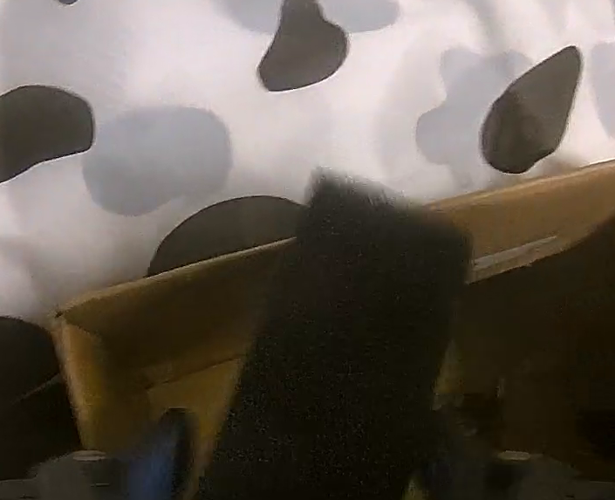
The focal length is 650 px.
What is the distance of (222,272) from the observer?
18.2 cm

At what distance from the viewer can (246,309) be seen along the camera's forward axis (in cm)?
21.7

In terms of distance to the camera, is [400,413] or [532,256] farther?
[532,256]

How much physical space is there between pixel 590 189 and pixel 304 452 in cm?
16.0

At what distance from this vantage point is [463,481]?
0.105 m

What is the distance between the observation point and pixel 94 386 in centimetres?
17.8

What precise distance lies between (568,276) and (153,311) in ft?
0.702

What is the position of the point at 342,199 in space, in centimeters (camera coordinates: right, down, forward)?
(0.8, -1.2, 15.1)

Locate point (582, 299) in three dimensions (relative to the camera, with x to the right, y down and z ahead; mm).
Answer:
(139, 24, 307)

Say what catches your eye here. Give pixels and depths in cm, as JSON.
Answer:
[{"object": "black foam sponge", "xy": [345, 376], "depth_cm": 12.9}]

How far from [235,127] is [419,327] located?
11.5 centimetres

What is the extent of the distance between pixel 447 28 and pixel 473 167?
5.8 cm

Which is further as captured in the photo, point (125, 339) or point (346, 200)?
point (125, 339)

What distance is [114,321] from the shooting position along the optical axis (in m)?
0.186

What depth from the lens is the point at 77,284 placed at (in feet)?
0.711

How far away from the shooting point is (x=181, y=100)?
216 mm

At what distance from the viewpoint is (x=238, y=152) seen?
22.4cm
